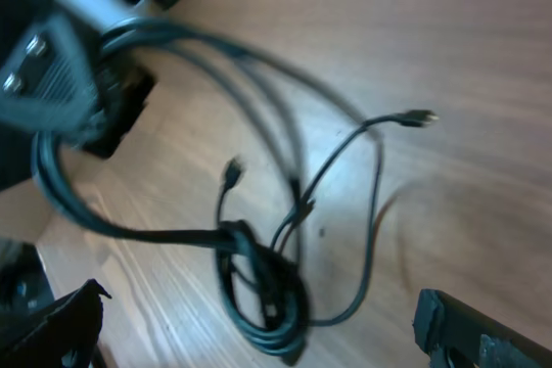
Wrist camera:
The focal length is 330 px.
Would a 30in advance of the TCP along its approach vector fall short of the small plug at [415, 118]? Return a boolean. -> false
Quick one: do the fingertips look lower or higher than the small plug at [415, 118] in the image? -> lower
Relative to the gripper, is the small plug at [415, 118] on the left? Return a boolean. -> false
